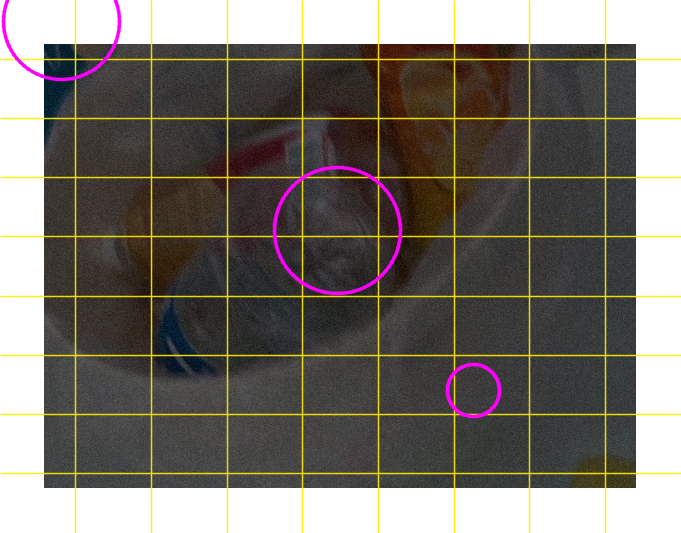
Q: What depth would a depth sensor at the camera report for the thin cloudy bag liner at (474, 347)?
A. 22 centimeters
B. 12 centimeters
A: A. 22 centimeters
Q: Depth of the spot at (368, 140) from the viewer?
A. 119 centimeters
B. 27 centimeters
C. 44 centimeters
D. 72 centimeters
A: B. 27 centimeters
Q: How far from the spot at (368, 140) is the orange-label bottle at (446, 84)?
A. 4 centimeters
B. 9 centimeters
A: A. 4 centimeters
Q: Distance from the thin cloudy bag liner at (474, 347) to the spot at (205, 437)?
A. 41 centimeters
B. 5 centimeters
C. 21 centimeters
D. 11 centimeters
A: D. 11 centimeters
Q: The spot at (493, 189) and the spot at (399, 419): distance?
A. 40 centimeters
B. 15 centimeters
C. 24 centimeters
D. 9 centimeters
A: D. 9 centimeters
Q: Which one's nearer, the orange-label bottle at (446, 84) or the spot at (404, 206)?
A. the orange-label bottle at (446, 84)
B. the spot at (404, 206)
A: A. the orange-label bottle at (446, 84)
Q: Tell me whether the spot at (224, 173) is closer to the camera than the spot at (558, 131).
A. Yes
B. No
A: B. No
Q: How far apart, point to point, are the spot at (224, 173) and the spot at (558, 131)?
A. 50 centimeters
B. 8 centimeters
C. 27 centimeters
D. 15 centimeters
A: D. 15 centimeters
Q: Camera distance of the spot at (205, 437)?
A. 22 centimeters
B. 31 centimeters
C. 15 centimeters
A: A. 22 centimeters
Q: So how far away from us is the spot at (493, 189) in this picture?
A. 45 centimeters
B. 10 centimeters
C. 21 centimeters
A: C. 21 centimeters
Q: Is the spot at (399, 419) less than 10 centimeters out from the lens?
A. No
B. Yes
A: A. No
